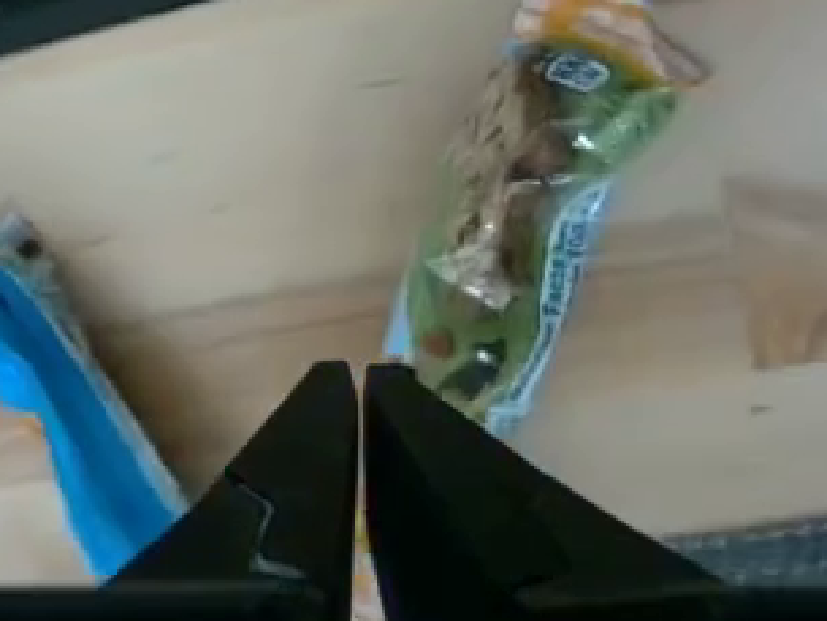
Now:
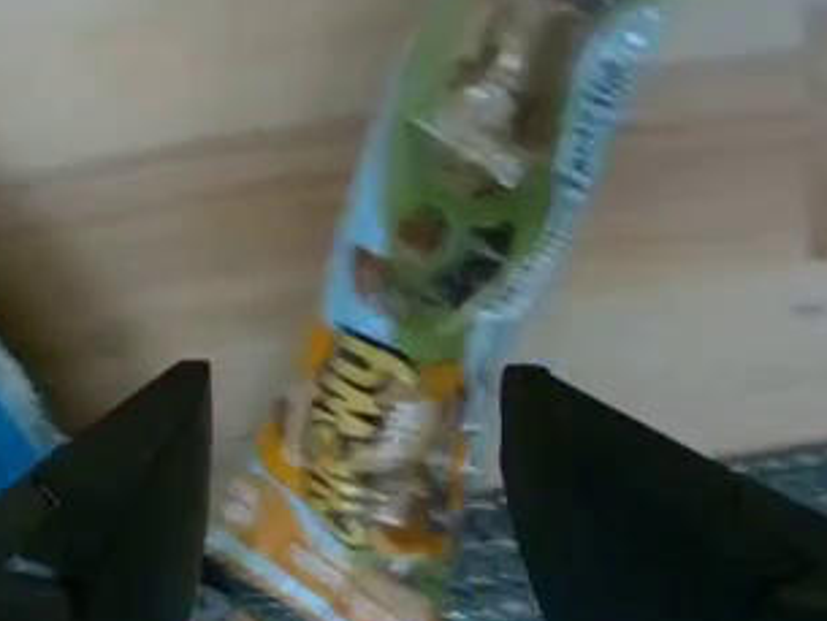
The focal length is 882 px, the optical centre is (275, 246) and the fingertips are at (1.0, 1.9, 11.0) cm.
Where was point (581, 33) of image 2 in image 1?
[544, 205]
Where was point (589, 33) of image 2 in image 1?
[552, 205]
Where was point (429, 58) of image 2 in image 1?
[437, 225]
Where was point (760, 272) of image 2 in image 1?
[715, 380]
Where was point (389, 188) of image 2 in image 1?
[414, 316]
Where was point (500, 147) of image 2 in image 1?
[491, 286]
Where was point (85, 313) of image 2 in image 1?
[201, 415]
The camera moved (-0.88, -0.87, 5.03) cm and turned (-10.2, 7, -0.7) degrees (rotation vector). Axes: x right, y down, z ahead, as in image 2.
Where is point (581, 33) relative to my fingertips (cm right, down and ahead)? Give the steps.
Same point in image 1: (544, 205)
Lens distortion: small
With the camera's turn undone = (544, 205) rotated by (10.2, -7, 0.7) degrees = (436, 51)
Shift in x = 436 - 581 = -145 px
Pixels from centre = 436 - 275 = 161 px
Depth = (focal length * move right - pixels from centre * move ahead) / shift = (882 * (-0.88) - 161 * 5.03) / (-145) = (-776.16 - 809.83) / (-145) = -1585.99 / (-145) = 10.9 cm
Right of the camera = (x - centre x) * depth / focal length = (581 - 275) * 10.9 / 882 = 3.8 cm
Down from the camera = (y - centre y) * depth / focal length = (33 - 246) * 10.9 / 882 = -2.6 cm
Offset = (right, down, depth) - fingertips = (3.8, -2.6, 10.9) - (1.0, 1.9, 11.0) = (2.8, -4.5, -0.1) cm
Between the fingers? no
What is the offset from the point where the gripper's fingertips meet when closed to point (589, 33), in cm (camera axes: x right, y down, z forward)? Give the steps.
Same point in image 1: (552, 205)
Lens distortion: small
With the camera's turn undone = (552, 205) rotated by (10.2, -7, 0.7) degrees = (444, 51)
Shift in x = 444 - 589 = -145 px
Pixels from centre = 444 - 275 = 169 px
Depth = (focal length * move right - pixels from centre * move ahead) / shift = (882 * (-0.88) - 169 * 5.03) / (-145) = (-776.16 - 850.07) / (-145) = -1626.23 / (-145) = 11.2 cm
Right of the camera = (x - centre x) * depth / focal length = (589 - 275) * 11.2 / 882 = 4.0 cm
Down from the camera = (y - centre y) * depth / focal length = (33 - 246) * 11.2 / 882 = -2.7 cm
Offset = (right, down, depth) - fingertips = (4.0, -2.7, 11.2) - (1.0, 1.9, 11.0) = (3.0, -4.6, 0.2) cm
Between the fingers? no
